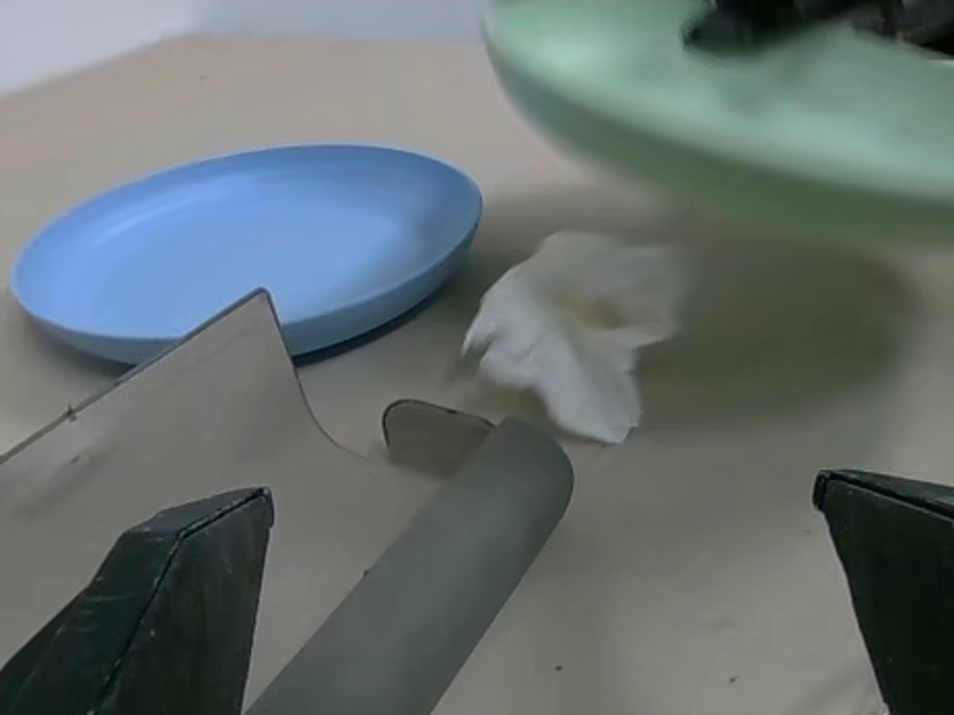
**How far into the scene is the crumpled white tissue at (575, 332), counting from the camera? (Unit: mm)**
256mm

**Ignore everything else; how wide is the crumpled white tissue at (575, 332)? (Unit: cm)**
5.2cm

